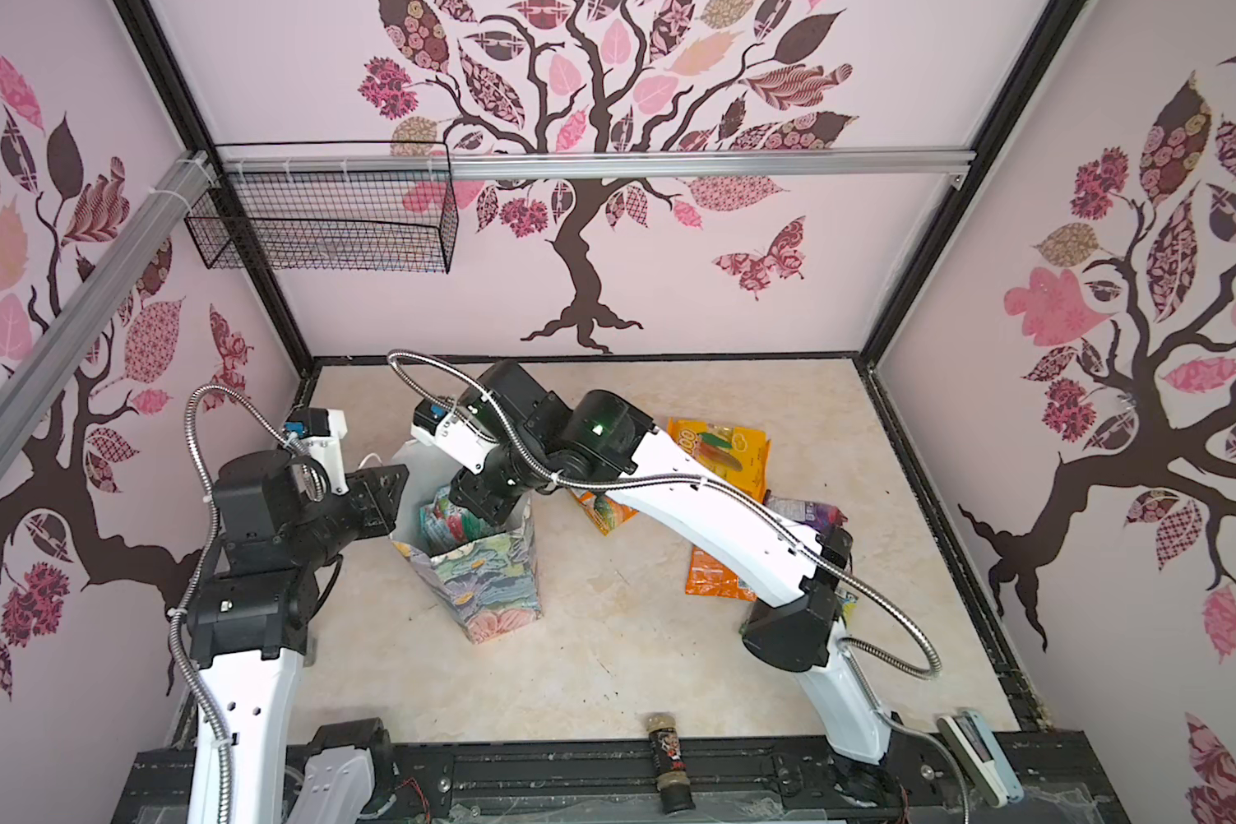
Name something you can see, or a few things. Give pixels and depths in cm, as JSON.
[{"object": "small brown black bottle", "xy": [662, 728], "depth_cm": 76.6}, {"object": "black wire basket", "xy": [284, 202], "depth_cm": 95.6}]
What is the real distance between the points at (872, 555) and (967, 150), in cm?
66.0
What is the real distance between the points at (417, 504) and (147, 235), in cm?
48.3
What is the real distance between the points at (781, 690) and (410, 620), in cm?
54.2
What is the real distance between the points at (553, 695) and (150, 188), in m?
0.879
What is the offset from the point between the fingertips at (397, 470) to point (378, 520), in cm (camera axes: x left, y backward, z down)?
-0.9, 10.2, 4.1
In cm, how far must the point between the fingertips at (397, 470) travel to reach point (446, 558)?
12.0
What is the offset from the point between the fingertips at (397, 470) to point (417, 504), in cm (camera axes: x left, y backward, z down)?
0.8, -12.6, 5.9
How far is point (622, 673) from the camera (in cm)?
84.3
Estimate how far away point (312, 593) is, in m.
0.512
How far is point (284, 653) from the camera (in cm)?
45.4
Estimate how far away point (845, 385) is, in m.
1.211
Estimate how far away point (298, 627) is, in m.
0.478
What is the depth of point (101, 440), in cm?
72.5
